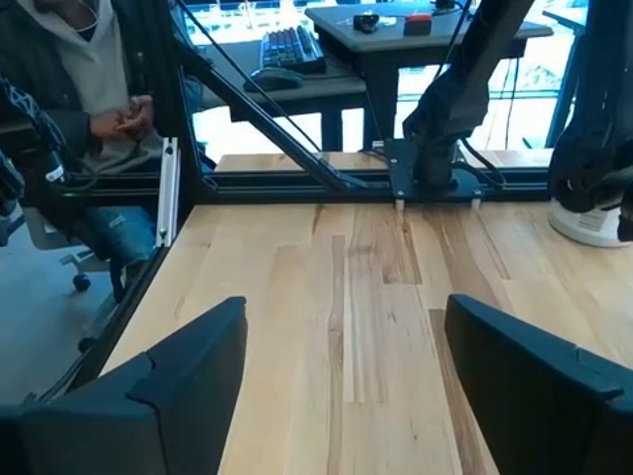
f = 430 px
### is point (470, 107) behind point (383, 170) depth-wise
True or false?
False

### distance from camera to point (153, 306)? No need to be exact. Answer in a sentence.
The camera sees point (153, 306) at a depth of 466 mm.

### Tell me how far into the scene point (65, 218) sits, measured from the camera. No need to be exact. Answer in a sentence.
Measured from the camera, point (65, 218) is 687 mm away.

### what is distance between point (13, 326) and point (65, 218)
No need to be exact. Answer in a sentence.
A string stretched from point (13, 326) to point (65, 218) would measure 999 mm.

### Which has the lower depth value, point (514, 355) or point (421, 151)? Answer in a sentence.
Comparing how far point (514, 355) and point (421, 151) are from the camera, the nearer is point (514, 355).

### Where along the depth axis is point (13, 326), counting from the camera? No need to be exact. Answer in a sentence.
The camera is separated from point (13, 326) by 1411 mm.

